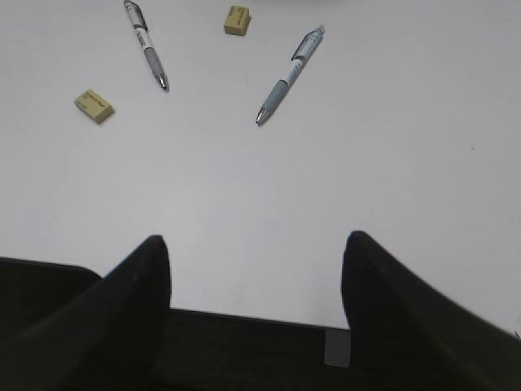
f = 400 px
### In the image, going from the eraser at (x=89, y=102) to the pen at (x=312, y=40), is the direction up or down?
Up

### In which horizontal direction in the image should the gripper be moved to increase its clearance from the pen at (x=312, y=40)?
Left

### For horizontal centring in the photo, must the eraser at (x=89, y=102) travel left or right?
Right

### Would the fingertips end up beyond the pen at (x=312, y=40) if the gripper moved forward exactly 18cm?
Nope

